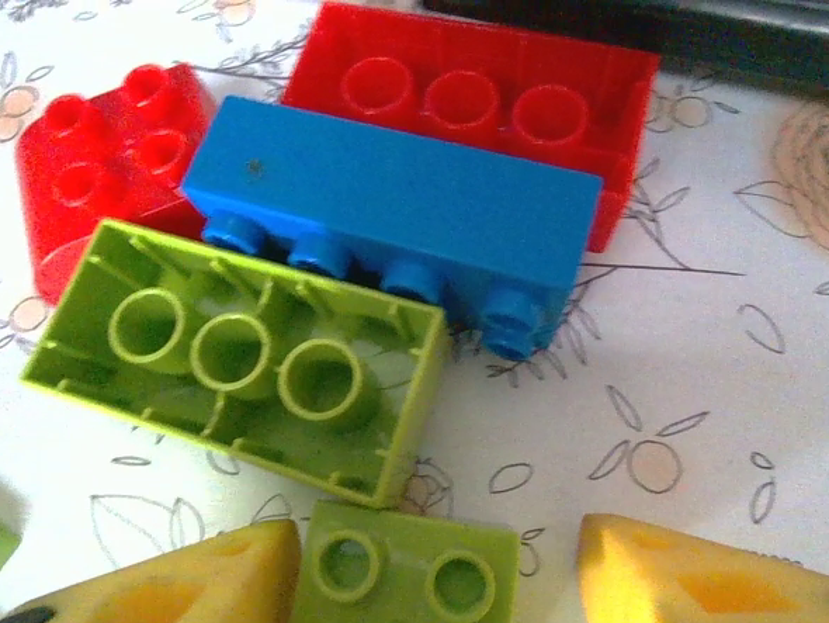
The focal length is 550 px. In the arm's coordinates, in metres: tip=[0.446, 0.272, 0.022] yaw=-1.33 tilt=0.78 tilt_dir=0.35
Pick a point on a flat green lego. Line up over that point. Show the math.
Flat green lego: at (402, 584)
Where the gripper would land: (441, 546)
Error right in the image ≈ -0.004 m
Error up in the image ≈ -0.005 m
Image right, in the arm's axes = (cos(yaw), sin(yaw)) = (cos(-1.33), sin(-1.33)) = (0.238, -0.971)
Image up, in the arm's axes = (-sin(yaw), cos(yaw)) = (0.971, 0.238)
Move = error right * image right + error up * image up = -0.004 * (0.238, -0.971) + (-0.005) * (0.971, 0.238) = (-0.006, 0.003) m
New position = tip + move = (0.446, 0.272) + (-0.006, 0.003) = (0.440, 0.275) m
Distance to move = sqrt((-0.006)^2 + 0.003^2) = 0.007 m
Lined up before moving (within 0.02 m)? 0.007 < 0.02, so yes
